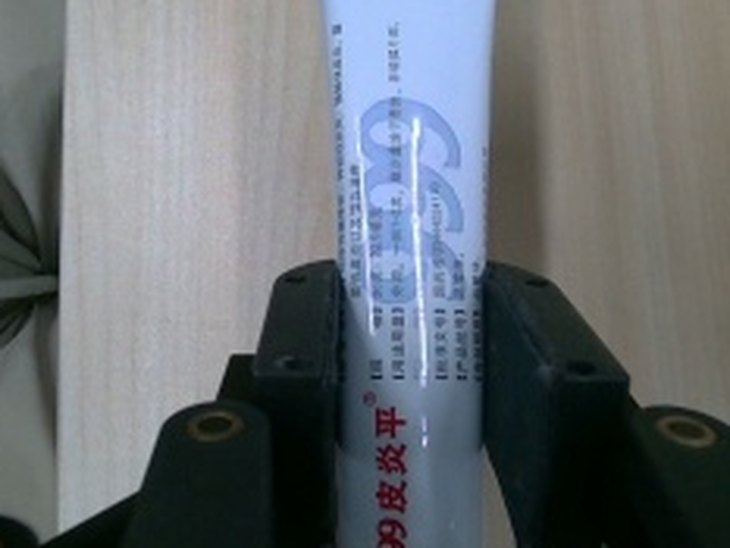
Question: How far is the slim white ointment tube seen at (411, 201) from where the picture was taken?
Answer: Around 9.0 centimetres.

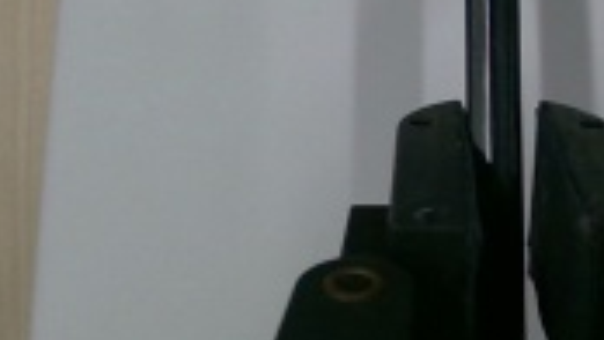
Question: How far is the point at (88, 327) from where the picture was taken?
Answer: Around 14.6 centimetres.

